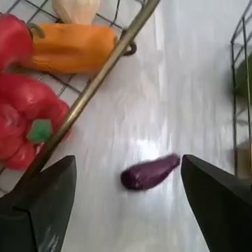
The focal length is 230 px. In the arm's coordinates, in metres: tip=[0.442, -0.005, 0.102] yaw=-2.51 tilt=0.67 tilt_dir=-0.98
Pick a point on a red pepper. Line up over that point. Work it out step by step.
Red pepper: at (14, 120)
Where the gripper would land: (114, 182)
Offset right in the picture ~ -0.075 m
Offset up in the picture ~ 0.040 m
Picture right, in the arm's axes = (cos(yaw), sin(yaw)) = (cos(-2.51), sin(-2.51)) = (-0.807, -0.590)
Picture up, in the arm's axes = (-sin(yaw), cos(yaw)) = (0.590, -0.807)
Move = offset right * picture right + offset up * picture up = -0.075 * (-0.807, -0.590) + 0.040 * (0.590, -0.807) = (0.084, 0.012) m
Goal = tip + move = (0.442, -0.005) + (0.084, 0.012) = (0.526, 0.007) m
Length of the move = sqrt(0.084**2 + 0.012**2) = 0.085 m
Lined up to begin with (within 0.02 m)? 0.085 >= 0.02, so no
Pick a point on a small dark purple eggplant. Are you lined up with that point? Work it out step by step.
Small dark purple eggplant: at (149, 173)
Where the gripper would land: (114, 182)
Offset right in the picture ~ 0.029 m
Offset up in the picture ~ 0.006 m
Picture right, in the arm's axes = (cos(yaw), sin(yaw)) = (cos(-2.51), sin(-2.51)) = (-0.807, -0.590)
Picture up, in the arm's axes = (-sin(yaw), cos(yaw)) = (0.590, -0.807)
Move = offset right * picture right + offset up * picture up = 0.029 * (-0.807, -0.590) + 0.006 * (0.590, -0.807) = (-0.020, -0.022) m
Goal = tip + move = (0.442, -0.005) + (-0.020, -0.022) = (0.422, -0.027) m
Length of the move = sqrt((-0.020)**2 + (-0.022)**2) = 0.030 m
Lined up (within 0.02 m)? 0.030 >= 0.02, so no
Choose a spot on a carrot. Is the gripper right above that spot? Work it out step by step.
Carrot: at (70, 47)
Where the gripper would land: (114, 182)
Offset right in the picture ~ -0.041 m
Offset up in the picture ~ 0.115 m
Picture right, in the arm's axes = (cos(yaw), sin(yaw)) = (cos(-2.51), sin(-2.51)) = (-0.807, -0.590)
Picture up, in the arm's axes = (-sin(yaw), cos(yaw)) = (0.590, -0.807)
Move = offset right * picture right + offset up * picture up = -0.041 * (-0.807, -0.590) + 0.115 * (0.590, -0.807) = (0.101, -0.069) m
Goal = tip + move = (0.442, -0.005) + (0.101, -0.069) = (0.543, -0.074) m
Length of the move = sqrt(0.101**2 + (-0.069)**2) = 0.122 m
Lined up (within 0.02 m)? 0.122 >= 0.02, so no
